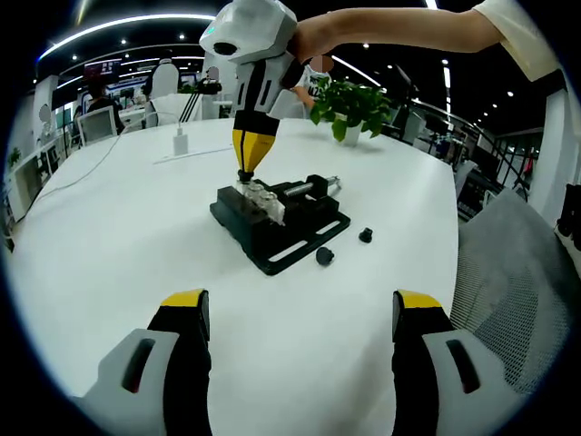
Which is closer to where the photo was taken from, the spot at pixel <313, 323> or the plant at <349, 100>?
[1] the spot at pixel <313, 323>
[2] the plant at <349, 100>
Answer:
[1] the spot at pixel <313, 323>
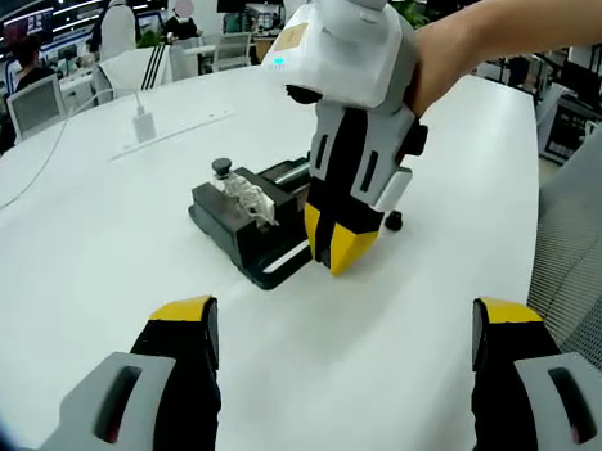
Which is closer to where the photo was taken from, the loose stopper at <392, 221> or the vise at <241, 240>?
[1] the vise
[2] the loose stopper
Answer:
[1] the vise
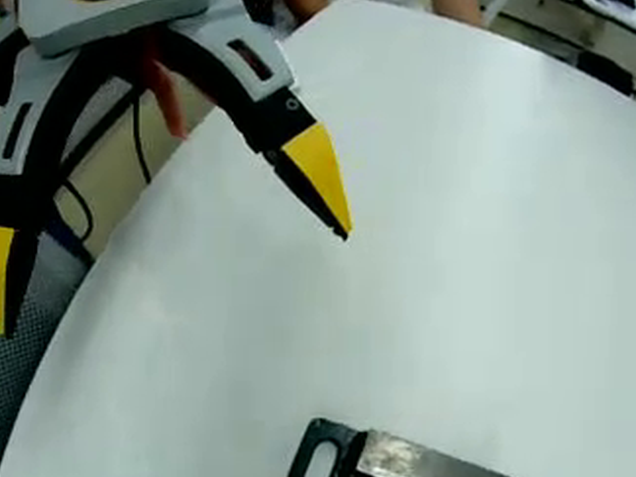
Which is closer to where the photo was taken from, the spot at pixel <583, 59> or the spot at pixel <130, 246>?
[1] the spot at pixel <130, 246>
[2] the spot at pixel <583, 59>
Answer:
[1] the spot at pixel <130, 246>
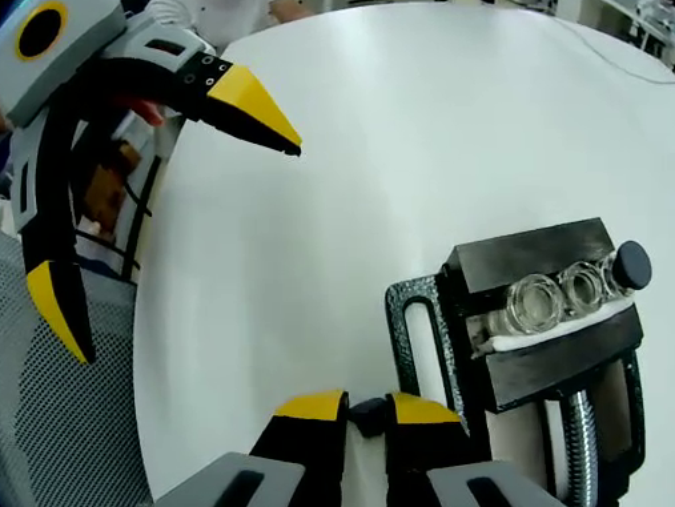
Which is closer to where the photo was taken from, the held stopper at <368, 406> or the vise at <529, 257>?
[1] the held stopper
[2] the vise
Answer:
[2] the vise
